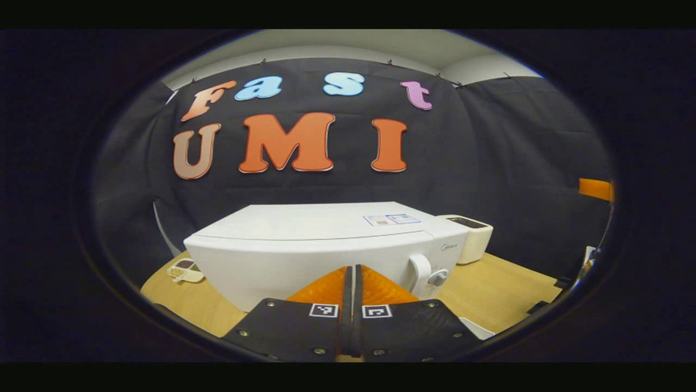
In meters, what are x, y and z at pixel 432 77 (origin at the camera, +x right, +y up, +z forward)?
(0.548, 0.895, 0.754)

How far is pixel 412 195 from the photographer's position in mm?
771

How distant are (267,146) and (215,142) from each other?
26.1cm

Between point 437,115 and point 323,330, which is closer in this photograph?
point 323,330

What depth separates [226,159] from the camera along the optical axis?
581 mm

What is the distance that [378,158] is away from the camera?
2.353ft

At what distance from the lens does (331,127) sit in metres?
0.659

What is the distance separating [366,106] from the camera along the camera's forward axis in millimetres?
680

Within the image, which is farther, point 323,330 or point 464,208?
point 464,208

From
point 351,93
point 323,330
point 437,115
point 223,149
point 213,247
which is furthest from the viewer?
point 437,115

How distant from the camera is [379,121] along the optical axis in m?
0.700

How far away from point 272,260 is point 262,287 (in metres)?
0.047

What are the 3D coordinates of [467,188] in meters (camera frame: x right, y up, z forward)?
(0.691, 0.072, 0.829)

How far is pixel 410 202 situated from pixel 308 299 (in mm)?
757

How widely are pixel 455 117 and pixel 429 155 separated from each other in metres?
0.400

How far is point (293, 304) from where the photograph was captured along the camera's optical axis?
73 millimetres

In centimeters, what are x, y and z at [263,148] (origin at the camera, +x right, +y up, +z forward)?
(-33.8, 22.8, 61.2)

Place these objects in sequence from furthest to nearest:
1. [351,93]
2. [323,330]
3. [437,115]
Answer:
[437,115] > [351,93] > [323,330]

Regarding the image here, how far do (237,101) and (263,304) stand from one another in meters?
0.875

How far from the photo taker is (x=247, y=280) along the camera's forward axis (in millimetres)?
138

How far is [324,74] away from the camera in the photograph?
62.4cm

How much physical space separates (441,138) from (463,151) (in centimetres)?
17.2
